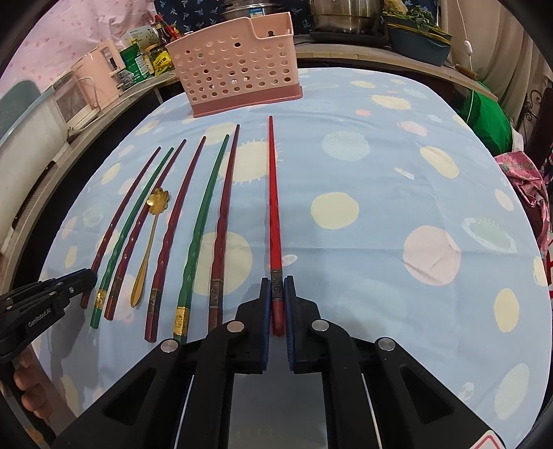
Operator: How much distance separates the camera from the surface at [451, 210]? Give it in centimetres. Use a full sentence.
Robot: Along the camera's viewing axis, the surface at [451, 210] is 13.2 cm out.
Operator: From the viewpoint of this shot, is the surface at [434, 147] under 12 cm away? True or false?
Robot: False
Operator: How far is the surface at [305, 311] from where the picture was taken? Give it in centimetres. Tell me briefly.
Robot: The depth at the surface at [305, 311] is 8.1 cm.
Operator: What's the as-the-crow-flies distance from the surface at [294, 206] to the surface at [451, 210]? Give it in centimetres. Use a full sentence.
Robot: Measured point to point, the surface at [294, 206] and the surface at [451, 210] are 13.3 cm apart.
